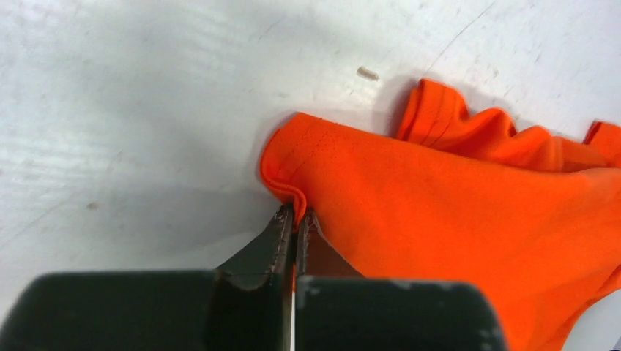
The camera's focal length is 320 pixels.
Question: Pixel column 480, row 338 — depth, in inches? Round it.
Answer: 1

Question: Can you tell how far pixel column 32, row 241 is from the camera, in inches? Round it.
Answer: 4

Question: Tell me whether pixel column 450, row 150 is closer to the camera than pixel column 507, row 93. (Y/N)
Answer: Y

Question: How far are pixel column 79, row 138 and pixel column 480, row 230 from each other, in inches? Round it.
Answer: 7

